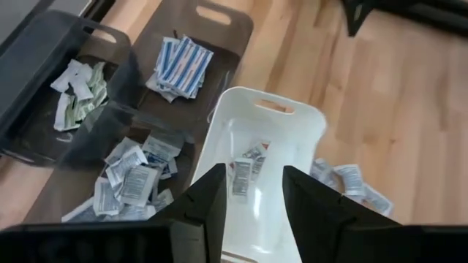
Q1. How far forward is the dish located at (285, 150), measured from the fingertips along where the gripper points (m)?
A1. approx. 0.236 m

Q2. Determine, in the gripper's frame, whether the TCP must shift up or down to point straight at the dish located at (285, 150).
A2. down

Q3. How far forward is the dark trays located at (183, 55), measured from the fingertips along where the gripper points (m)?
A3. approx. 0.295 m

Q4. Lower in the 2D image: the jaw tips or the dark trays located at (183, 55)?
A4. the jaw tips

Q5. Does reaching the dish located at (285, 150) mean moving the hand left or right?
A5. right

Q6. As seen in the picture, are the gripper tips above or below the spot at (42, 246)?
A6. above

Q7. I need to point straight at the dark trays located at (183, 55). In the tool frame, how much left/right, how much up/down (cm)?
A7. left: 9.3 cm, then up: 4.5 cm

